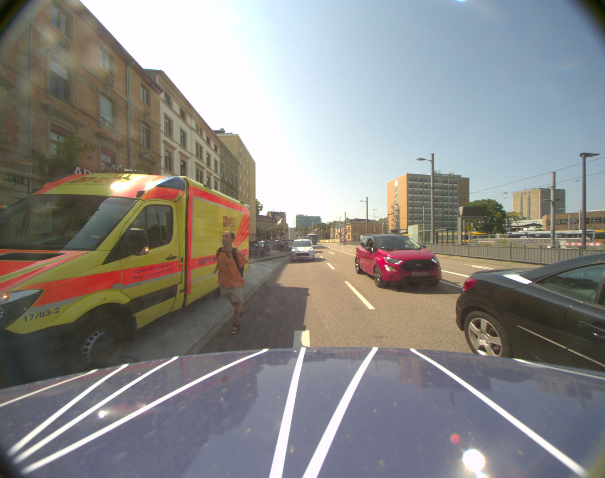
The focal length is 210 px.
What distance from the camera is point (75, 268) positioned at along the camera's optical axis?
2.20 meters

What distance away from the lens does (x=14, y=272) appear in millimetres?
2031

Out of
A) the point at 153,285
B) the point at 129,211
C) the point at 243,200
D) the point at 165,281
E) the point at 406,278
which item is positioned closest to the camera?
the point at 129,211

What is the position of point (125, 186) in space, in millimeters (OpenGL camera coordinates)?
(-2794, 865, -3329)

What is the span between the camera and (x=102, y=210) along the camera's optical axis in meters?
2.78

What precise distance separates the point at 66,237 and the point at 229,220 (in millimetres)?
2938

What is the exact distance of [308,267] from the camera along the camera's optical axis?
12068mm

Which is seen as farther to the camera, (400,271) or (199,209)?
(400,271)

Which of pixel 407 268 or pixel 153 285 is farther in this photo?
pixel 407 268

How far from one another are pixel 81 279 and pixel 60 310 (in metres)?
0.32

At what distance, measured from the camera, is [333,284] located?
297 inches

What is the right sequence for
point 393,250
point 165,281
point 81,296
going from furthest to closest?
point 393,250
point 165,281
point 81,296

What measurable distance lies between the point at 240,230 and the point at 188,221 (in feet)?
8.69

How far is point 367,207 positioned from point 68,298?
129 ft

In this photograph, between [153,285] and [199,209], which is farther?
[199,209]

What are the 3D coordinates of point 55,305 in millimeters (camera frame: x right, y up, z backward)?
(-2318, -597, -1987)

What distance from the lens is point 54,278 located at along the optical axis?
6.69 ft

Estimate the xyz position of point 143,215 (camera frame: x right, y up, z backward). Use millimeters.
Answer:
(-2295, 366, -3052)

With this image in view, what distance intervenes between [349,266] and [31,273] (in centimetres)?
1128

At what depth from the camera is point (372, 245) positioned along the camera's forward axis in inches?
311

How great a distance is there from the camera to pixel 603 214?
49855mm

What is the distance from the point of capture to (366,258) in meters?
7.46

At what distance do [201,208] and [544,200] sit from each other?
2721 cm
